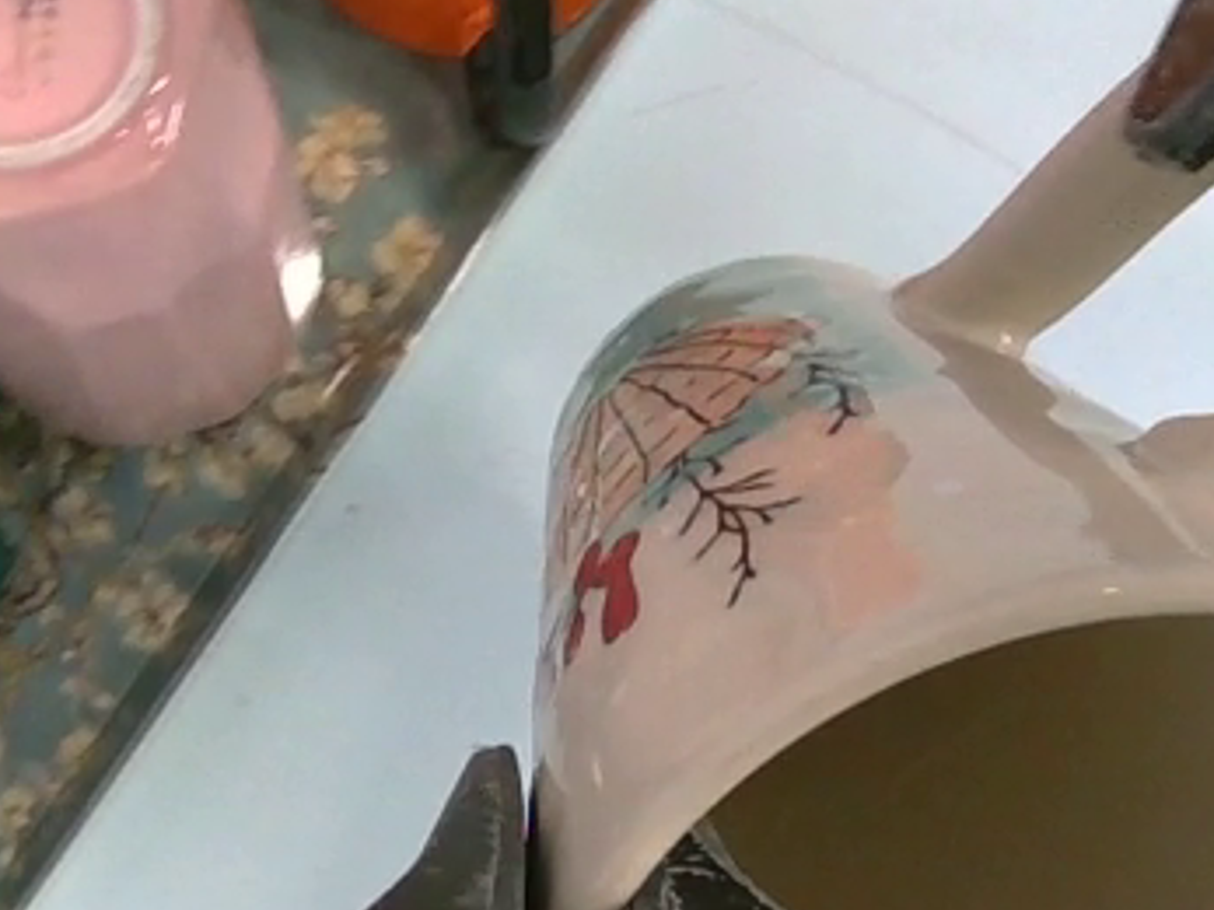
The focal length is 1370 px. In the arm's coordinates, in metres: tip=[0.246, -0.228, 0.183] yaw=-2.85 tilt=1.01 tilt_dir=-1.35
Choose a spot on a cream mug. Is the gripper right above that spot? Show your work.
Cream mug: at (1030, 617)
Spot straight below the gripper: (586, 781)
Error right in the image ~ 0.024 m
Error up in the image ~ 0.011 m
Image right, in the arm's axes = (cos(yaw), sin(yaw)) = (cos(-2.85), sin(-2.85)) = (-0.958, -0.287)
Image up, in the arm's axes = (-sin(yaw), cos(yaw)) = (0.287, -0.958)
Move = error right * image right + error up * image up = 0.024 * (-0.958, -0.287) + 0.011 * (0.287, -0.958) = (-0.020, -0.017) m
Target = tip + move = (0.246, -0.228) + (-0.020, -0.017) = (0.226, -0.245) m
Distance to move = sqrt((-0.020)**2 + (-0.017)**2) = 0.026 m
Lined up (within 0.02 m)? 0.026 >= 0.02, so no
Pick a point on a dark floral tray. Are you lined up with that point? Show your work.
Dark floral tray: at (145, 540)
Spot straight below the gripper: (586, 781)
Error right in the image ~ -0.085 m
Error up in the image ~ 0.057 m
Image right, in the arm's axes = (cos(yaw), sin(yaw)) = (cos(-2.85), sin(-2.85)) = (-0.958, -0.287)
Image up, in the arm's axes = (-sin(yaw), cos(yaw)) = (0.287, -0.958)
Move = error right * image right + error up * image up = -0.085 * (-0.958, -0.287) + 0.057 * (0.287, -0.958) = (0.098, -0.030) m
Target = tip + move = (0.246, -0.228) + (0.098, -0.030) = (0.344, -0.258) m
Distance to move = sqrt(0.098**2 + (-0.030)**2) = 0.102 m
Lined up (within 0.02 m)? 0.102 >= 0.02, so no
